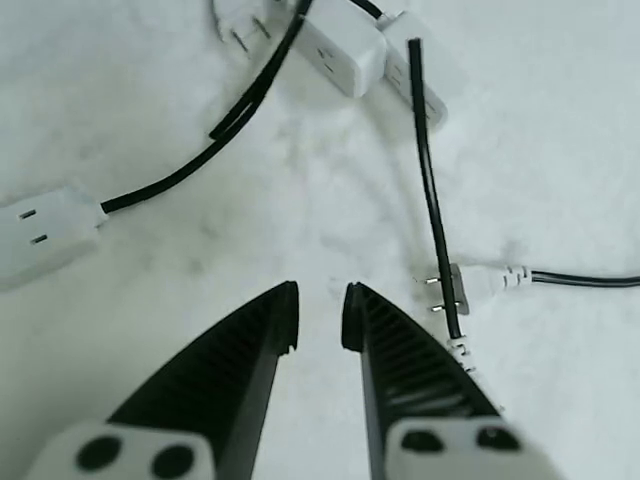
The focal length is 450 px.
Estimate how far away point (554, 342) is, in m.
0.212
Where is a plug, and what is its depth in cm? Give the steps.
Pixel: (47, 229)
Endpoints: (32, 198), (59, 267)
Apparent span = sqrt((59 - 32)^2 + (267 - 198)^2) = 74 px
Actual span ≈ 3.4 cm
Depth = focal length * actual span / apparent span = 450 * 3.4 / 74 = 20.7 cm
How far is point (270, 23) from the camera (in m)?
0.226
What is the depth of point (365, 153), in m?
0.221
